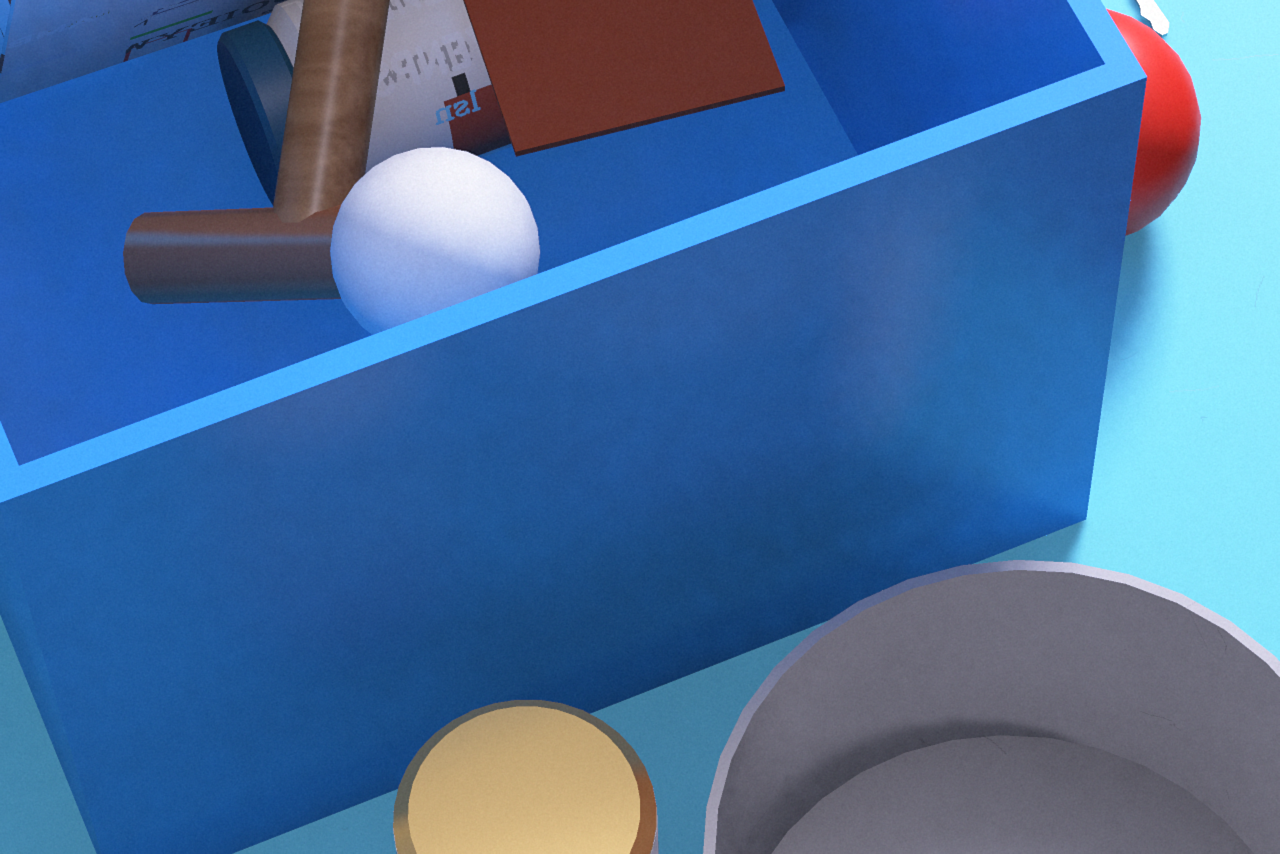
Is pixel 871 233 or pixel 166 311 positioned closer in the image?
pixel 871 233

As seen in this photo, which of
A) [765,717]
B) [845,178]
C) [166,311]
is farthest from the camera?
[166,311]

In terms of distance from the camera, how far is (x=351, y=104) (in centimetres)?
124.1

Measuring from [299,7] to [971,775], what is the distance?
302mm

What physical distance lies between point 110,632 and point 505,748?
0.103 metres

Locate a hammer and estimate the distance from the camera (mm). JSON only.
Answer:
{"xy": [305, 184], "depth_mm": 1232}

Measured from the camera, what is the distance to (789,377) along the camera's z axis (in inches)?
44.01

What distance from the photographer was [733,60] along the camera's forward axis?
125.9 cm

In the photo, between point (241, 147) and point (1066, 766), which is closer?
point (1066, 766)

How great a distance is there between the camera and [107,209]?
4.320 ft

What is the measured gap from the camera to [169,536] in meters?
1.056

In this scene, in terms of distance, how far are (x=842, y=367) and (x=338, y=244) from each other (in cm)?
14.3

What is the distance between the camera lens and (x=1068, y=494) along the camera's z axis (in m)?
1.239

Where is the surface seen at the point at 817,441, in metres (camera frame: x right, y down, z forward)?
(0.047, 0.004, 1.152)

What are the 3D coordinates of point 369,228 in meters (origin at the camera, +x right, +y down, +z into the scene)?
(-0.072, -0.053, 1.153)

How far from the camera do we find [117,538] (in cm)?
104.7

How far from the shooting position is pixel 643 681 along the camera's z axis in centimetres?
122.5

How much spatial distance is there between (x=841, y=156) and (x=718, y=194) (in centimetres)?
4.0
